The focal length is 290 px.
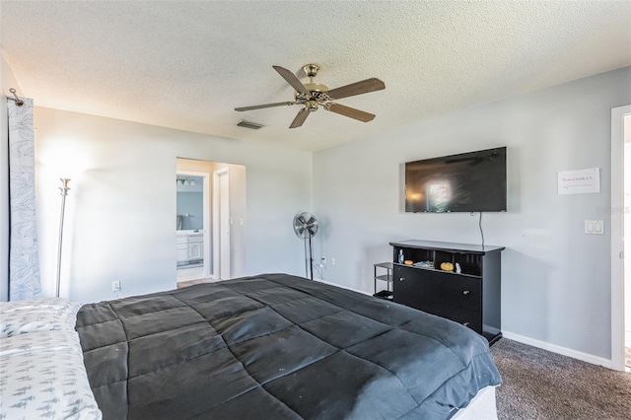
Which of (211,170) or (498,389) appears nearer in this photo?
(498,389)

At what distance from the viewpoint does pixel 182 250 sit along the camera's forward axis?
21.9 ft

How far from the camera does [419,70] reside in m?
2.34

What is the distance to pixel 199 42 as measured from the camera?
1.95m

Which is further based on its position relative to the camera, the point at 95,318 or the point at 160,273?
the point at 160,273

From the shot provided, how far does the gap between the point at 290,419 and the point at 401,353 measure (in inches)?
21.1

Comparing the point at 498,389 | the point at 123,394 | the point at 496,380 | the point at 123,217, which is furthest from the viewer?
the point at 123,217

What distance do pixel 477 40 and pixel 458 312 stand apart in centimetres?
226

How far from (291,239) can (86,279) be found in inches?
110

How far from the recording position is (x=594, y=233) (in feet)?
7.91

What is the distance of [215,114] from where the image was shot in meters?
3.33

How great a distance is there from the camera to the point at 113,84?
2.55m

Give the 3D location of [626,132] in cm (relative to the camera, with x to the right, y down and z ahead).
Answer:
(324, -81, 304)

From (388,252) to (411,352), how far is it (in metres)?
2.98

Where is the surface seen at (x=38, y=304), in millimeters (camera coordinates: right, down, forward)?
(-1342, 457, 1414)

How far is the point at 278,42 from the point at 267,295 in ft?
5.51

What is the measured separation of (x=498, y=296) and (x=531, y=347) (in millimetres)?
491

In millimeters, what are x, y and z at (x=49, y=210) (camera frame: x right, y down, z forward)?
(-2858, 5, 3135)

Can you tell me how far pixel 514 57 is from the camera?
216 centimetres

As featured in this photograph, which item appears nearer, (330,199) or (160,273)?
(160,273)

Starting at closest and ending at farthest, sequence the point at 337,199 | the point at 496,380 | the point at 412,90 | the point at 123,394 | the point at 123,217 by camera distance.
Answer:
the point at 123,394, the point at 496,380, the point at 412,90, the point at 123,217, the point at 337,199

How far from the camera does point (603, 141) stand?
2.37 meters

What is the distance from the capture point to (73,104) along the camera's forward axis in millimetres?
3023
